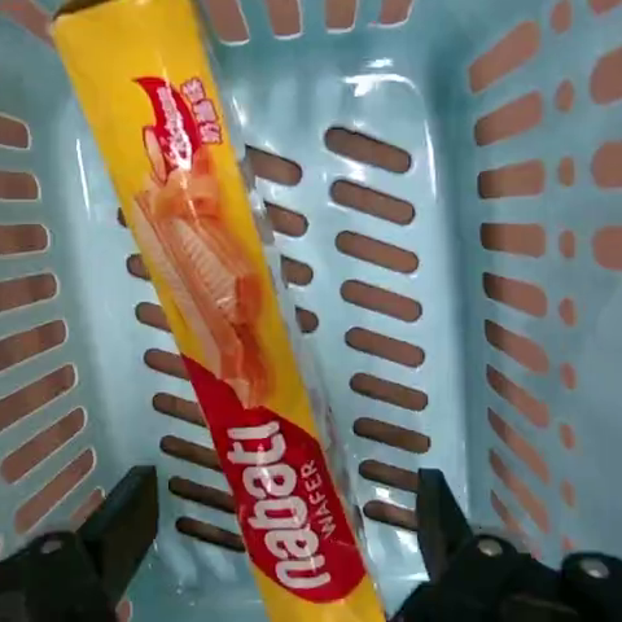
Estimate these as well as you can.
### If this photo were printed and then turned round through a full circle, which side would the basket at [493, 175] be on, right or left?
right

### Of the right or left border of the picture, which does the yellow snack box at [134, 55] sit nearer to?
left

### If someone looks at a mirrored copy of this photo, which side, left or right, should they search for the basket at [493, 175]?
left

